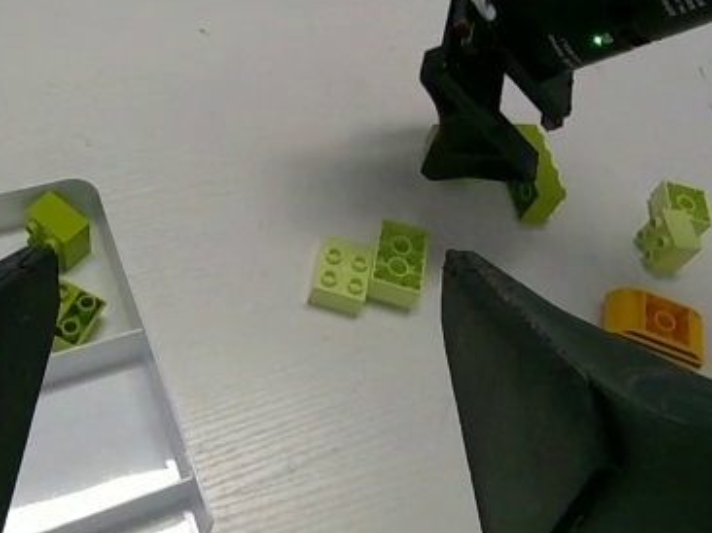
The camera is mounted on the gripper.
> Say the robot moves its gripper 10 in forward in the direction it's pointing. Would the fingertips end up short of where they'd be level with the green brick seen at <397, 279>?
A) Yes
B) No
B)
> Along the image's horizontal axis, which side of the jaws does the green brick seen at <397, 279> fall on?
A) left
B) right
B)
